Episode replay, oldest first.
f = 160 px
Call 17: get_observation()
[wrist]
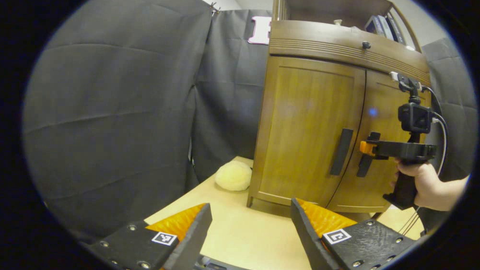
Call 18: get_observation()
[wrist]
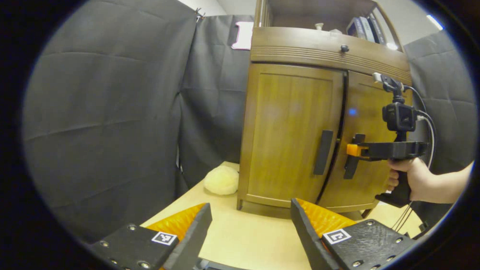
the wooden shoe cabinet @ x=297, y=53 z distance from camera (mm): 387
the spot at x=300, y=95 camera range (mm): 412
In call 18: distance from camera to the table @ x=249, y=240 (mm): 449
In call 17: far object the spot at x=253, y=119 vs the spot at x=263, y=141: spot at x=253, y=119
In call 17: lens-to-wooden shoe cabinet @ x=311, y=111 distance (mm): 395
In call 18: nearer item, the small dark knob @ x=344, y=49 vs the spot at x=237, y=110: small dark knob @ x=344, y=49
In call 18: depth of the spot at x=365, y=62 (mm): 314
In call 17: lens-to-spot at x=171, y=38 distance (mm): 738
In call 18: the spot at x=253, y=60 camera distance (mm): 431
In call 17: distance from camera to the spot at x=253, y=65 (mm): 1010
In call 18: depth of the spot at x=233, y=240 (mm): 445
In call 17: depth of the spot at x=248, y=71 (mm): 1025
